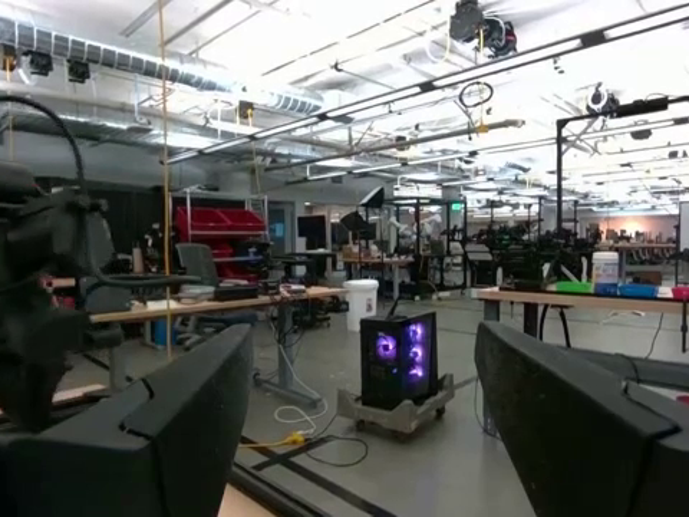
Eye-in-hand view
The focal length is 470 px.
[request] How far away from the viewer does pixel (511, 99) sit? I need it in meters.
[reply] About 4.526 meters.
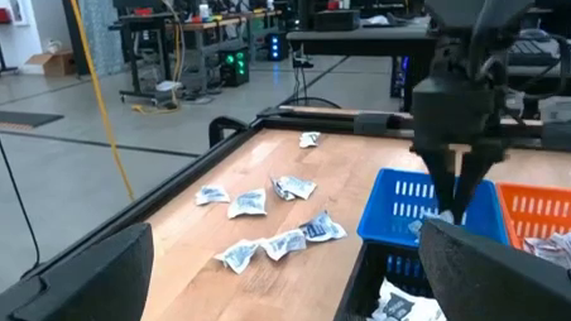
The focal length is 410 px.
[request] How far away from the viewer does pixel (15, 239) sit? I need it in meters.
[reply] About 1.706 meters.
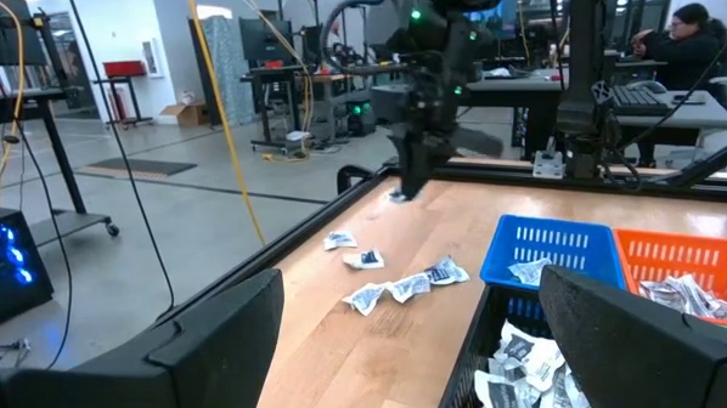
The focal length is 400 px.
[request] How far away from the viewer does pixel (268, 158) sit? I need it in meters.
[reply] About 3.599 meters.
